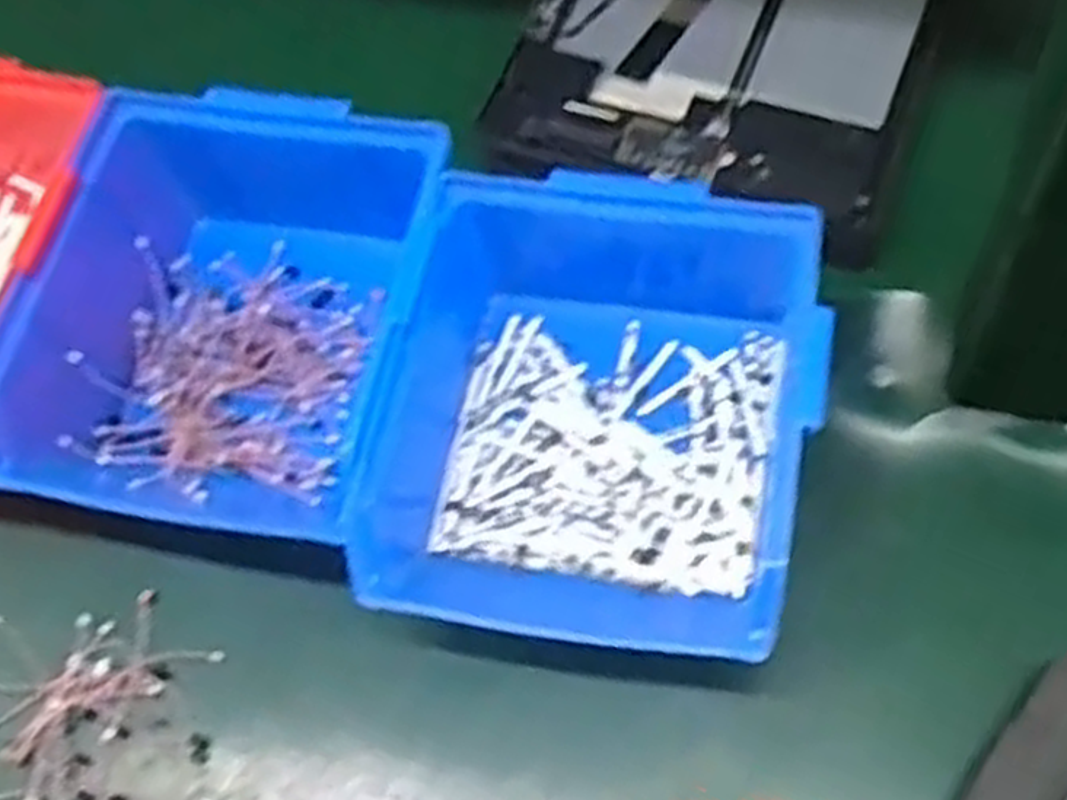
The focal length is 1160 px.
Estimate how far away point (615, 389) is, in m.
0.331
